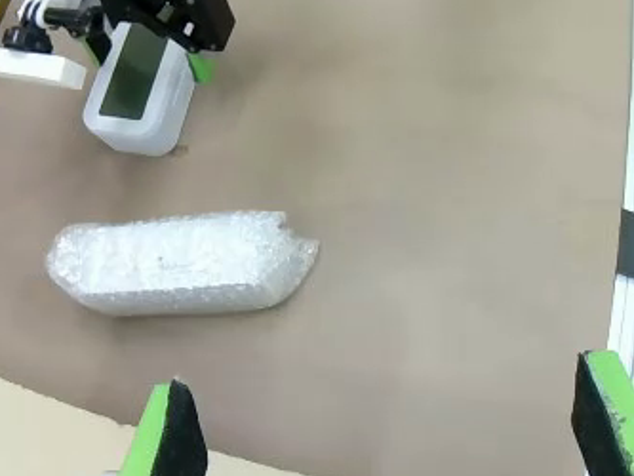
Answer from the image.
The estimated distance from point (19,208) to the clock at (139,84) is 0.159 m.
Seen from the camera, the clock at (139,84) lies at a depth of 0.529 m.
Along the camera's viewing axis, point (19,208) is 0.569 m out.
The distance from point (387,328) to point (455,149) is 0.149 m.
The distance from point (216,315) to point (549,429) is 0.260 m.
